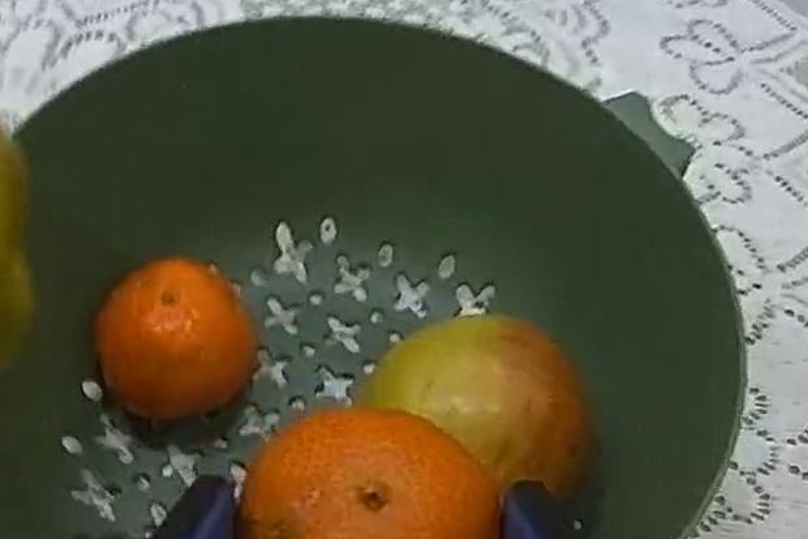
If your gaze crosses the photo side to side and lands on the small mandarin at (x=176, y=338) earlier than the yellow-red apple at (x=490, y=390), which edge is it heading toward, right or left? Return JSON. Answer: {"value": "right"}
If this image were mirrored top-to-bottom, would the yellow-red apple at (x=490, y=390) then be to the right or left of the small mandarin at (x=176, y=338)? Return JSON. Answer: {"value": "right"}
